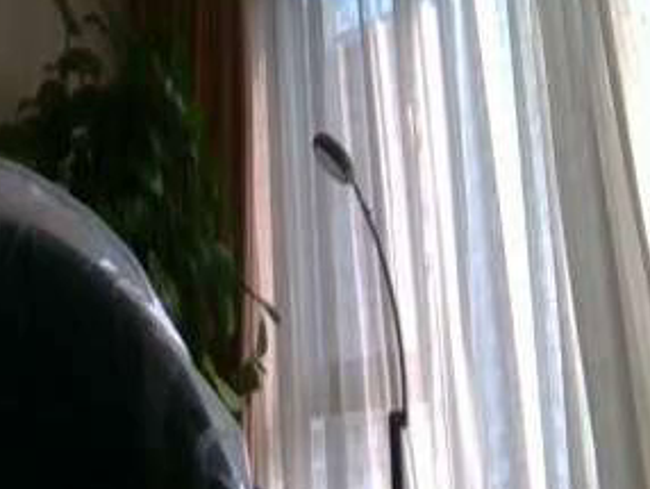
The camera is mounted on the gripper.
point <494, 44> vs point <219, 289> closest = point <219, 289>
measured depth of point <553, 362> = 2.06 m
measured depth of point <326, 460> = 2.29 m
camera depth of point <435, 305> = 2.26 m
